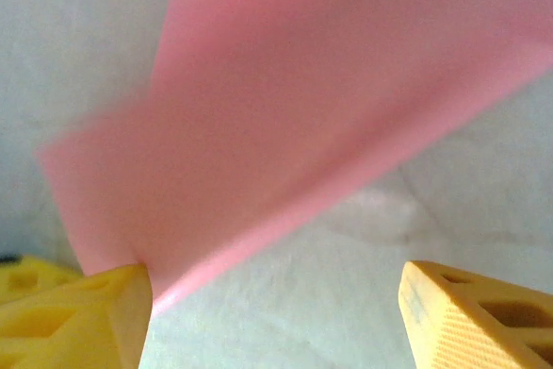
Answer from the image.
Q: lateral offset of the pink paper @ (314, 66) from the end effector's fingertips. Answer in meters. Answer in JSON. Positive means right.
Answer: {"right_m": 0.009}
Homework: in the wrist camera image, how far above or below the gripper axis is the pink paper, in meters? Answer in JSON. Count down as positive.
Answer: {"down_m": -0.050}
